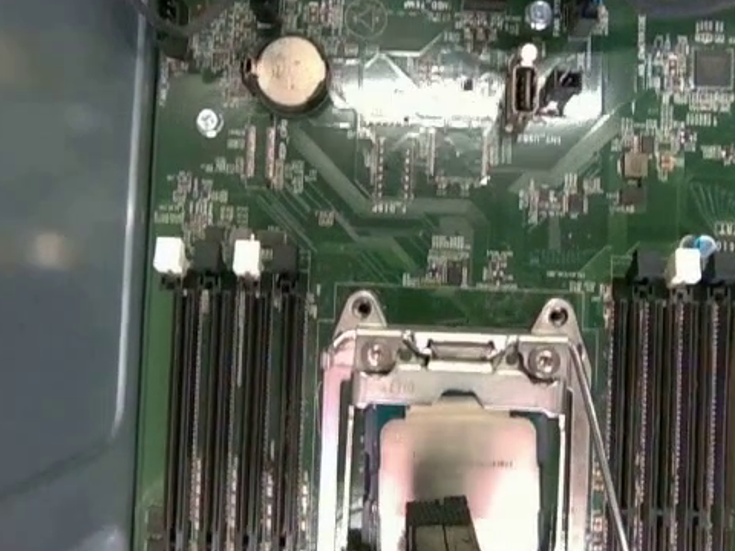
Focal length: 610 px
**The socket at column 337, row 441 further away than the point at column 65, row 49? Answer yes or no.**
Yes.

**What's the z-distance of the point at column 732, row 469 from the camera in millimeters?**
159 millimetres.

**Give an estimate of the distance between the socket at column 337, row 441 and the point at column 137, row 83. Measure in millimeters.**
115 millimetres.

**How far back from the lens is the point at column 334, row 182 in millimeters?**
176 millimetres.

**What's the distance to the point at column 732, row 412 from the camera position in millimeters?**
160 millimetres.

